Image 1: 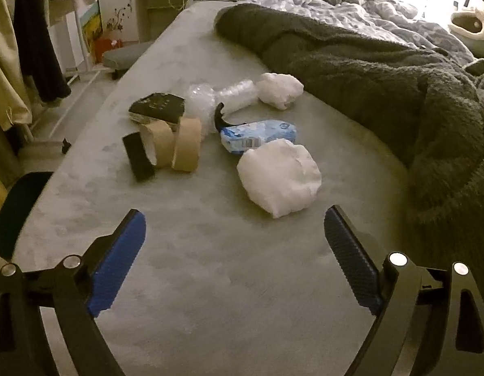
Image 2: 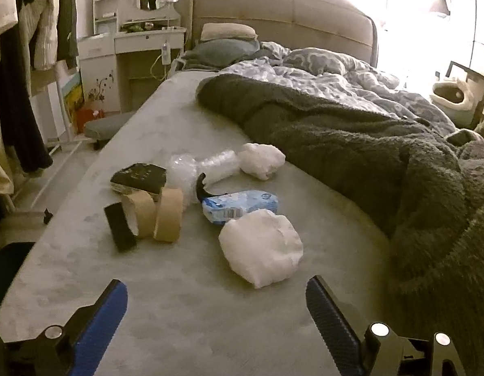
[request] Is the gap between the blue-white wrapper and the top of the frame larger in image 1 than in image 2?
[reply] no
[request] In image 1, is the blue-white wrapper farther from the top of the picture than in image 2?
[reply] no
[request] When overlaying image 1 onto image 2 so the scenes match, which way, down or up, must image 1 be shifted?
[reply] down
